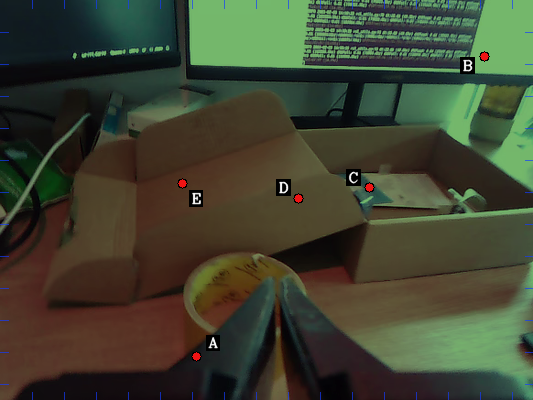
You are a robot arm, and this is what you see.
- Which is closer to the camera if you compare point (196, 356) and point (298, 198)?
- point (196, 356)
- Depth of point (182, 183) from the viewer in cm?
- 45.3 cm
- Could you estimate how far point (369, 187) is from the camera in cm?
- 52.5 cm
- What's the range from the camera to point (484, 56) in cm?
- 57.6 cm
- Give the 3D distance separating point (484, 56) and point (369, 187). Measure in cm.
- 25.4 cm
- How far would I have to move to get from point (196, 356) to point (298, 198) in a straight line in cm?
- 23.6 cm
